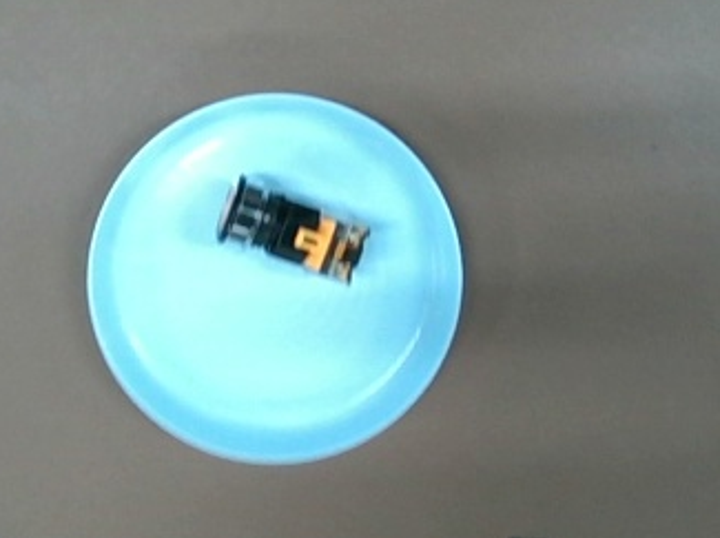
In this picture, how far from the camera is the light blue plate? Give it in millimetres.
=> 445
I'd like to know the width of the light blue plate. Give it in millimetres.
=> 185
